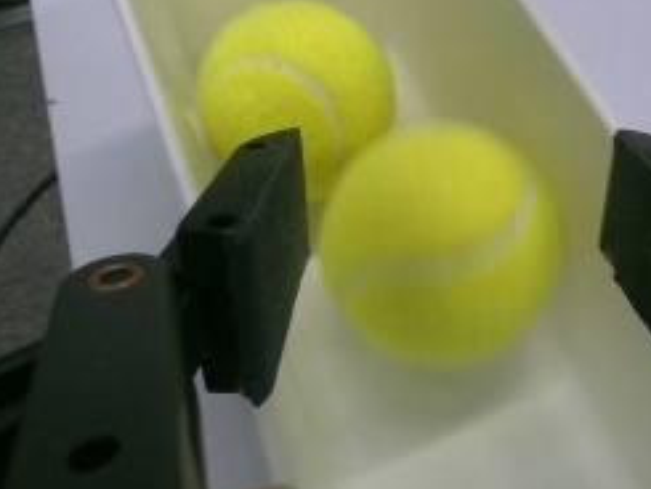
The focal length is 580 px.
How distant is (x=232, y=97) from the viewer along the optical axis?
0.588ft

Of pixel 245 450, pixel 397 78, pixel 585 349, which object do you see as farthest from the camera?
pixel 397 78

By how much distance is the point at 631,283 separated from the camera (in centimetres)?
9.6

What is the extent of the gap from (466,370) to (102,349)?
0.15 metres

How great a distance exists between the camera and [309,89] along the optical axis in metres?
0.17

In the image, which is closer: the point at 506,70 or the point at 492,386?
the point at 506,70

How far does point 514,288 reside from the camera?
147mm

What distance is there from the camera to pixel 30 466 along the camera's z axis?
5.6 cm

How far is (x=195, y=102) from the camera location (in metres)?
0.20

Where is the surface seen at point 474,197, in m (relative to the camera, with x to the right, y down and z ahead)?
(0.038, -0.012, 0.143)

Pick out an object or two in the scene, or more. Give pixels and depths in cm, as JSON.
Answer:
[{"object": "blurred tennis ball", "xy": [442, 243], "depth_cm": 14.4}]

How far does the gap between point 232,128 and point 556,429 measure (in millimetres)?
140

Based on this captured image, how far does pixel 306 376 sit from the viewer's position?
0.654 feet

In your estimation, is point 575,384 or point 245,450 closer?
point 575,384

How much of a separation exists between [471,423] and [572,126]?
0.337 feet

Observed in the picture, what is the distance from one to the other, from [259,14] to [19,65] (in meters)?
1.17

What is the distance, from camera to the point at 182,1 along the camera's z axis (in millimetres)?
212

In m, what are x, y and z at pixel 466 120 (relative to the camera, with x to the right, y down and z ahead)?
(0.050, -0.044, 0.200)
